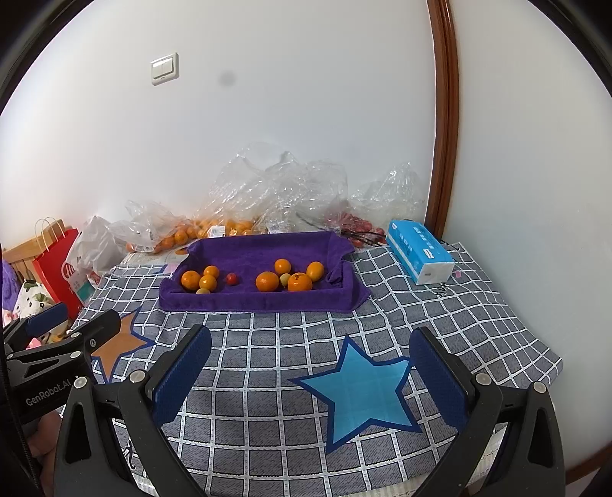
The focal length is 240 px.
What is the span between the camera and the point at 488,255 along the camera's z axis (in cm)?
47.6

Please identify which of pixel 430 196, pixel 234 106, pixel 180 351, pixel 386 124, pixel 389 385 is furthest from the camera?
pixel 430 196

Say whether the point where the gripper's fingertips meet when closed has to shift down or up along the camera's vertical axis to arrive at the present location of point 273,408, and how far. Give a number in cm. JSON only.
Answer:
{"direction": "down", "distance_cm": 14.2}

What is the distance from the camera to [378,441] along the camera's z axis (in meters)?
0.203

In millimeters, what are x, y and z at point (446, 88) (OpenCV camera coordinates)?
(388, -490, 455)

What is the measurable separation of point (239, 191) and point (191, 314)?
1.111 feet

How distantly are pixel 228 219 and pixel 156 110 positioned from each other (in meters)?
0.408

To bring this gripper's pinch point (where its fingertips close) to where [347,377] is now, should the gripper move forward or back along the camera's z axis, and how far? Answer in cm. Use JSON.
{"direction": "forward", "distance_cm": 14.9}

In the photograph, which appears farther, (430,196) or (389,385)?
(430,196)

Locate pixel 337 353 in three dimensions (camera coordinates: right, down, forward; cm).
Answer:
(3.9, 13.3, 31.4)

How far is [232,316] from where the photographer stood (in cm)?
37.6

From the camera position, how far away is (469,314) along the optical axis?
0.339m

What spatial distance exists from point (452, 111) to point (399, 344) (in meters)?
0.637

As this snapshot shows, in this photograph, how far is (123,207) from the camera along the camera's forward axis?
0.603 metres

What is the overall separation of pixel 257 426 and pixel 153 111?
769 millimetres

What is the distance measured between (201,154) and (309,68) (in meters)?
0.375

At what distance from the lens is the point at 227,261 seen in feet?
1.663

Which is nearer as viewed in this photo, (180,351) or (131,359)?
(180,351)

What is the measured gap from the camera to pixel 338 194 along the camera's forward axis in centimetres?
49.9

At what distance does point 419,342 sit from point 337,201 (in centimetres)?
44.4

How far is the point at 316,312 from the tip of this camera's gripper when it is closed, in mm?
256

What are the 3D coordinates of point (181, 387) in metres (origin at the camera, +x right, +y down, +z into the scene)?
(-0.051, 0.050, 0.073)

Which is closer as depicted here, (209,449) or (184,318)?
(209,449)

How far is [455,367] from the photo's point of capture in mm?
71

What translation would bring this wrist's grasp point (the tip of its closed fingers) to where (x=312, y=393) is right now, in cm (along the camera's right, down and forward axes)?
(0.2, 12.8, 13.0)

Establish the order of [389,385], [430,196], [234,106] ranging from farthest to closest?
1. [430,196]
2. [234,106]
3. [389,385]

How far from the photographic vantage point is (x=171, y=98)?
45.3cm
